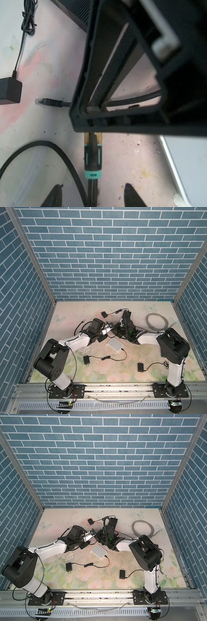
[INFO] jaw alignment to the square black adapter at (4,92) (inches): left 5.3 / up 0.6
[INFO] the square black adapter at (4,92) forward separation from the gripper tips along the approach axis (inches): 5.6
